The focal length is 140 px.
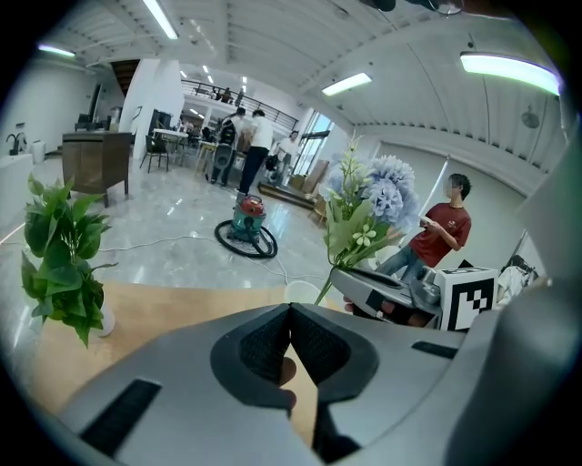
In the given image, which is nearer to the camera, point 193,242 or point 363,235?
point 363,235

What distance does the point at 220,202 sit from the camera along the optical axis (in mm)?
1961

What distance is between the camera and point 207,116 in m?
5.200

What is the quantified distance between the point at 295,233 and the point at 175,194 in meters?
1.867

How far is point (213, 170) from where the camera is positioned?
7.890ft

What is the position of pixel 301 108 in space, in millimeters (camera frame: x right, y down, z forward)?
(659, -6607, 5730)

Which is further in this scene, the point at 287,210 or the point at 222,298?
the point at 287,210

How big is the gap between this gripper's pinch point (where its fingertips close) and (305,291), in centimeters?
14.3

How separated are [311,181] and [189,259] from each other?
423.9cm

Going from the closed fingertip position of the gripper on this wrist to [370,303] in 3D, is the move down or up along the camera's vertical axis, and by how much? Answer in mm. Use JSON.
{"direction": "down", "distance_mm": 22}

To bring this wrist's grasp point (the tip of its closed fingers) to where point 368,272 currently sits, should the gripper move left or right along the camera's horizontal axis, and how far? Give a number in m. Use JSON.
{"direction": "right", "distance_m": 0.113}

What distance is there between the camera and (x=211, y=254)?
3.540ft

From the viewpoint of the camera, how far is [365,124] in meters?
2.868

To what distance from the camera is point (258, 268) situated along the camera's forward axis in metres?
1.181

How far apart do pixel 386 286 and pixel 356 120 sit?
14.947ft

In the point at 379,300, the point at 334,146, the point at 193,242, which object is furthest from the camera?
the point at 334,146

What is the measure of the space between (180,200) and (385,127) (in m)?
4.349

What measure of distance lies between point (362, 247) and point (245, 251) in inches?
49.06

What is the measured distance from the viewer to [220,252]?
114.3 cm

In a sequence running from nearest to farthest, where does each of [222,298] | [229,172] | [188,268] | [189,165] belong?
[222,298] < [188,268] < [229,172] < [189,165]

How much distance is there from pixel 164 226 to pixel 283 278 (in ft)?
4.087

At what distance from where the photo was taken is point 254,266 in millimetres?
1187

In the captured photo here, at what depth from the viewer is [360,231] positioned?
0.141m

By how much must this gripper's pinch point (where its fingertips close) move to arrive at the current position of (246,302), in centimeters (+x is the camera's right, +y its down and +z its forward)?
(-14.1, 16.3, 29.3)

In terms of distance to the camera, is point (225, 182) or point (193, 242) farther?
point (225, 182)

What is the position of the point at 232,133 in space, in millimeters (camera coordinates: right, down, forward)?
(-978, -1755, 1974)

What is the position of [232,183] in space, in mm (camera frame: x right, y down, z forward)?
(-1245, -1130, 2812)
